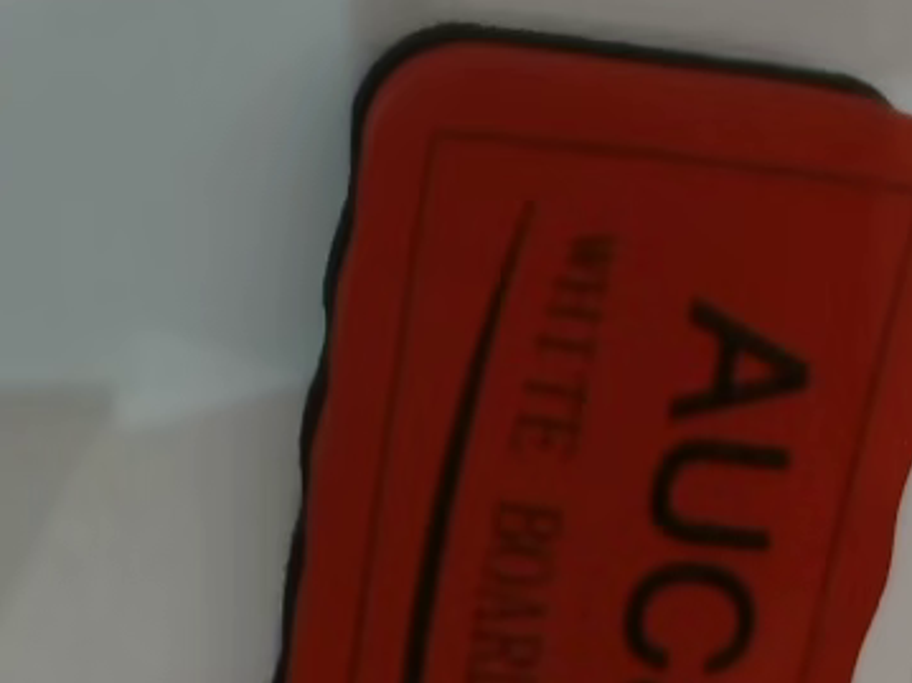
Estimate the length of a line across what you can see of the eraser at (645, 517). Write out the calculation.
True size ≈ 5.4 cm
Edges: (308, 470), (890, 552)
Apparent size = √((890 − 308)² + (552 − 470)²) = 588 px
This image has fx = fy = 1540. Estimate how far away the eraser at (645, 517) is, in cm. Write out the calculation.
Distance = focal length × true size / apparent size = 1540 × 5.4 / 588 = 14.1 cm
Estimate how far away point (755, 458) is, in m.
0.141
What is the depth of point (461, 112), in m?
0.132
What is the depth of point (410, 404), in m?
0.140
